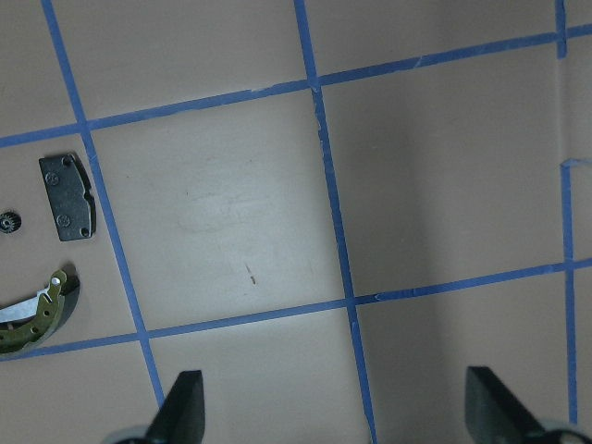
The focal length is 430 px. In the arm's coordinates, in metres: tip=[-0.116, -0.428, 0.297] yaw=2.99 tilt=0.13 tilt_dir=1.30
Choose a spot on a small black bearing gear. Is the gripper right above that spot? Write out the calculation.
Small black bearing gear: pixel (9, 219)
Spot straight below the gripper: (314, 211)
Offset right in the image ~ -0.326 m
Offset up in the image ~ -0.005 m
Image right, in the arm's axes = (cos(yaw), sin(yaw)) = (cos(2.99), sin(2.99)) = (-0.989, 0.151)
Image up, in the arm's axes = (-sin(yaw), cos(yaw)) = (-0.151, -0.989)
Move = offset right * image right + offset up * image up = -0.326 * (-0.989, 0.151) + (-0.005) * (-0.151, -0.989) = (0.323, -0.044) m
New position = tip + move = (-0.116, -0.428) + (0.323, -0.044) = (0.207, -0.472) m
Length of the move = sqrt(0.323**2 + (-0.044)**2) = 0.326 m
Lined up (within 0.02 m)? 0.326 >= 0.02, so no
